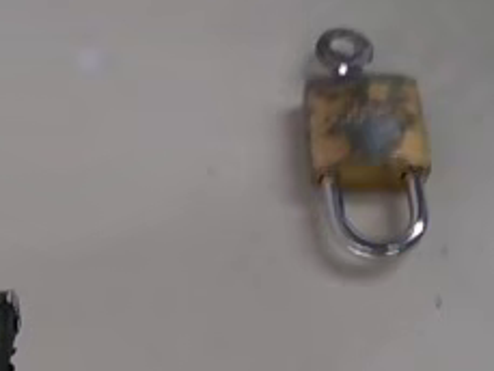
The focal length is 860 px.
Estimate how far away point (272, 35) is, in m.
0.185
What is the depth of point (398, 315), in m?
0.152
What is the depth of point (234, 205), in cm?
16.5
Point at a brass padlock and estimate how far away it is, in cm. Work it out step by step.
Position in the image: (367, 132)
Edge pixels: (309, 150), (426, 134)
Size in pixels = √((426 − 309)² + (150 − 134)²) = 118 px
Actual size ≈ 2.3 cm
Distance from the camera = focal length × actual size / size in pixels = 860 × 2.3 / 118 = 16.8 cm
